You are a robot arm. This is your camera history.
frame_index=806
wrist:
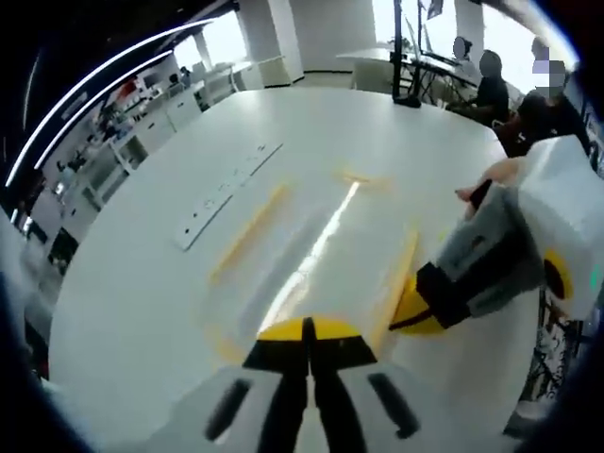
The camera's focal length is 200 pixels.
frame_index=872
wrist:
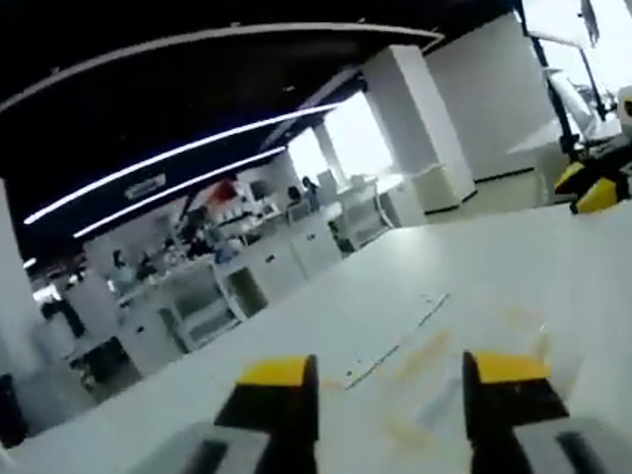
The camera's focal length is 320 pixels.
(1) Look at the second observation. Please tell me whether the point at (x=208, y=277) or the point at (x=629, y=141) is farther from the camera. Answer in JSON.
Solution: {"result": "point at (x=208, y=277)"}
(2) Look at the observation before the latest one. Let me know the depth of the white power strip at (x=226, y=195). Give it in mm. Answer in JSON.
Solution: {"result_mm": 333}
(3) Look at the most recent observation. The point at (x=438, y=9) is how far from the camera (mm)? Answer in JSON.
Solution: {"result_mm": 3330}
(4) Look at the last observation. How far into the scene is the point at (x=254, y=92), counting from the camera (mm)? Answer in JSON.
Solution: {"result_mm": 4146}
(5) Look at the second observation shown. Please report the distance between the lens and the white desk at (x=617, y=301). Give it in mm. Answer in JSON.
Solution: {"result_mm": 279}
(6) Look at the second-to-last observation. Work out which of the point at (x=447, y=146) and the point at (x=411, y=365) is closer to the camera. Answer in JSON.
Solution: {"result": "point at (x=411, y=365)"}
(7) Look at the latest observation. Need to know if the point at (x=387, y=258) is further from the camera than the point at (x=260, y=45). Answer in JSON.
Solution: {"result": false}
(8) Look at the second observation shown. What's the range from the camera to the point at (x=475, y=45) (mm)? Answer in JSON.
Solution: {"result_mm": 3899}
